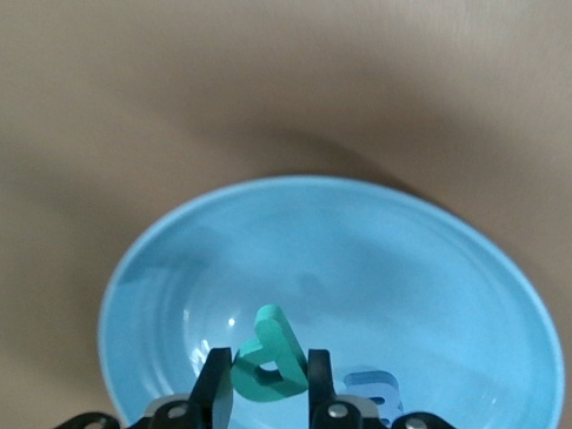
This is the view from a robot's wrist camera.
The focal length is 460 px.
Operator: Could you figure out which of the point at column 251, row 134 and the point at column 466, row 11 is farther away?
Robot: The point at column 251, row 134
